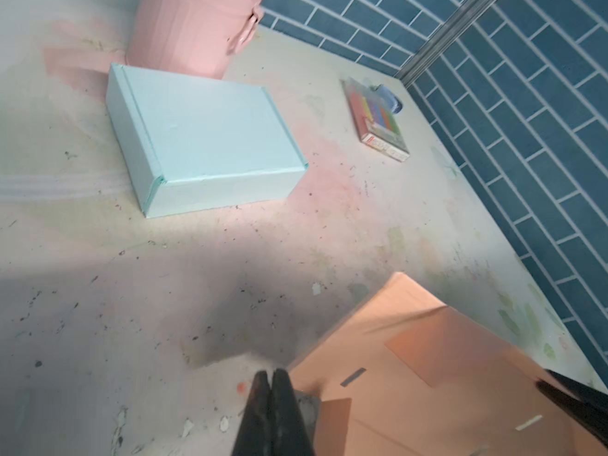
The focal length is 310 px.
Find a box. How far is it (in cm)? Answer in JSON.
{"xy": [208, 145], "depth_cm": 24.7}
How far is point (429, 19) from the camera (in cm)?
71.2
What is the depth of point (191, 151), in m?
0.23
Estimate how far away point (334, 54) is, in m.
0.63
